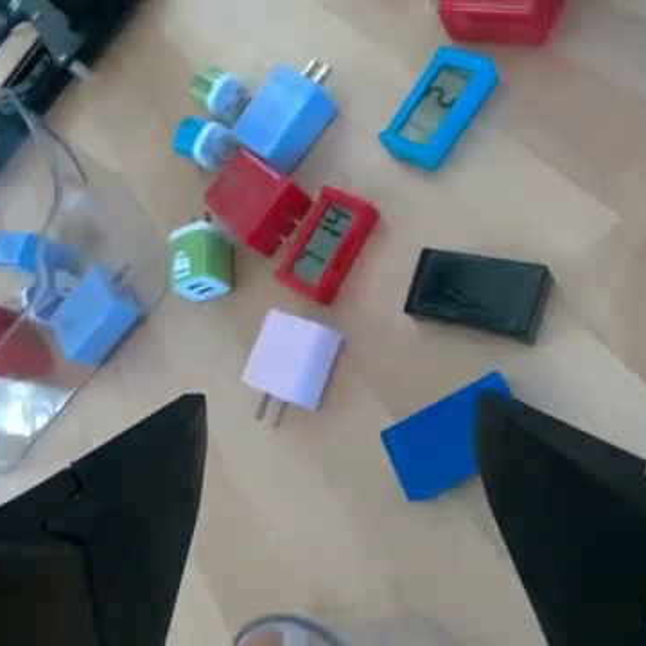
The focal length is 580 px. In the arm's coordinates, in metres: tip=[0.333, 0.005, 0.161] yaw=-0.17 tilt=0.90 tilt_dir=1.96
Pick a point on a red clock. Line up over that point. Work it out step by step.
Red clock: pixel (343, 216)
Where the gripper would land: (548, 490)
Offset right in the picture ~ -0.084 m
Offset up in the picture ~ 0.154 m
Picture right, in the arm's axes = (cos(yaw), sin(yaw)) = (cos(-0.17), sin(-0.17)) = (0.986, -0.169)
Picture up, in the arm's axes = (-sin(yaw), cos(yaw)) = (0.169, 0.986)
Move = offset right * picture right + offset up * picture up = -0.084 * (0.986, -0.169) + 0.154 * (0.169, 0.986) = (-0.057, 0.166) m
New position = tip + move = (0.333, 0.005) + (-0.057, 0.166) = (0.276, 0.171) m
Distance to move = sqrt((-0.057)**2 + 0.166**2) = 0.176 m
Lined up before the move (within 0.02 m)? 0.176 >= 0.02, so no
